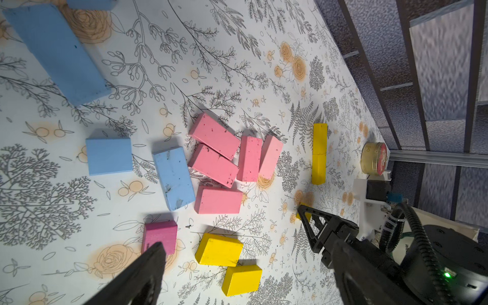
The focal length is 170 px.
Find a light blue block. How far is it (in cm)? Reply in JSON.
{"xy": [170, 161], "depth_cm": 17.7}
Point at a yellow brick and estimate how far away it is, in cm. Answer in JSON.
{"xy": [319, 149], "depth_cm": 35.1}
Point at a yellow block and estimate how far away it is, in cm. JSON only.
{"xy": [243, 276], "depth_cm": 24.8}
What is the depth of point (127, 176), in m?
0.167
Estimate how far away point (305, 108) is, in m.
0.334
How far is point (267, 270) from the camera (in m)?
0.301
